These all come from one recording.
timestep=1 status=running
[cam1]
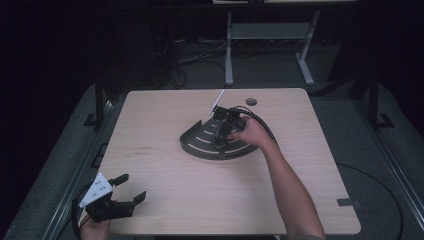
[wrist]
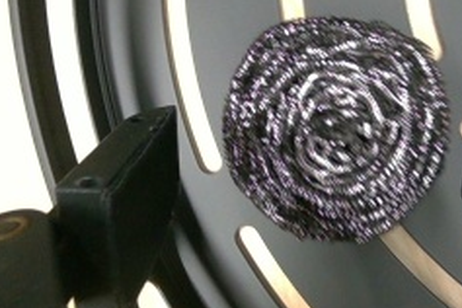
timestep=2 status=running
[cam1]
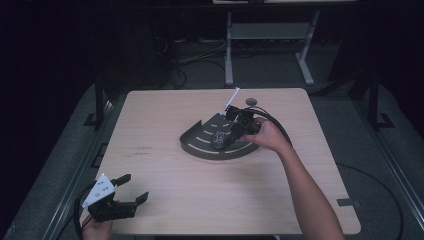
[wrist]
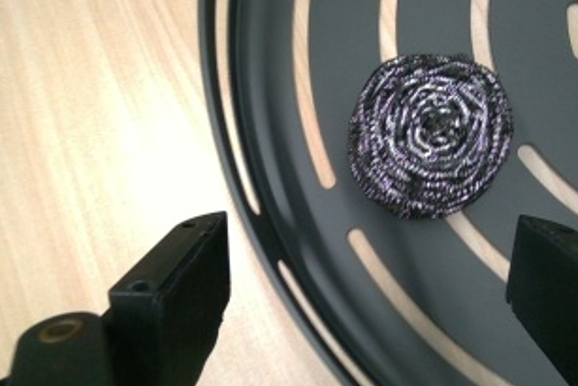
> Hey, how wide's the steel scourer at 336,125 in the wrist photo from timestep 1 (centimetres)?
About 5.7 centimeters.
